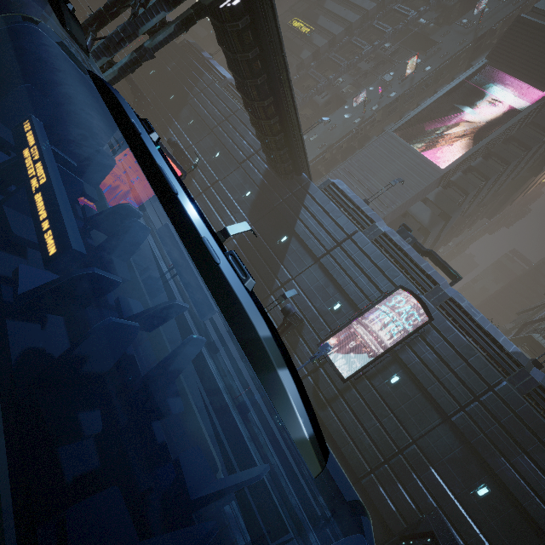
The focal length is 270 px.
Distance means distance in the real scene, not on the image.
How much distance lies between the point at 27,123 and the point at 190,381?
33.7 ft

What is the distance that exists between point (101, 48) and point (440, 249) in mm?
77563

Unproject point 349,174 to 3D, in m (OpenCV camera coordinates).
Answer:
(9.69, -12.36, 34.25)

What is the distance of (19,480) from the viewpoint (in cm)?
313

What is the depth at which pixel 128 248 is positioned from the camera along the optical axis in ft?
14.1

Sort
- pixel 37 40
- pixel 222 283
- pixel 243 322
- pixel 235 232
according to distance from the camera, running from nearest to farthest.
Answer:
pixel 243 322 → pixel 222 283 → pixel 37 40 → pixel 235 232

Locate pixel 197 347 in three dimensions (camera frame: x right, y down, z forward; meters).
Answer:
(-0.94, 0.94, 3.45)

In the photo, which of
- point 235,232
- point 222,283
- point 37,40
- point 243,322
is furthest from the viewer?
point 235,232

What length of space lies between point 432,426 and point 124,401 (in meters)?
17.4

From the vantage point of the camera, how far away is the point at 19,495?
3295 mm

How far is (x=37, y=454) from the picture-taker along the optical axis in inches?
80.4

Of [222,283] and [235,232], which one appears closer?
[222,283]

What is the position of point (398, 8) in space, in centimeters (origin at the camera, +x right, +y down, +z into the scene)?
(1887, -3932, 4066)

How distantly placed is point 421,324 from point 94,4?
6731 cm

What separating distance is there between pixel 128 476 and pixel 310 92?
47166mm

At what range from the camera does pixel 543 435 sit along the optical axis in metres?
13.6

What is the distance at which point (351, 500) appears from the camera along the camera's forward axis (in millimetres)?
14977

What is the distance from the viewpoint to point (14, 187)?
4.00m

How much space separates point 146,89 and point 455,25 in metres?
44.1

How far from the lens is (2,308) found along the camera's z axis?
254 centimetres

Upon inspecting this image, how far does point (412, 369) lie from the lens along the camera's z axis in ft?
52.5

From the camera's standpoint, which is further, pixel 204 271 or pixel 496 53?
pixel 496 53

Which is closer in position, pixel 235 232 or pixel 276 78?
pixel 235 232
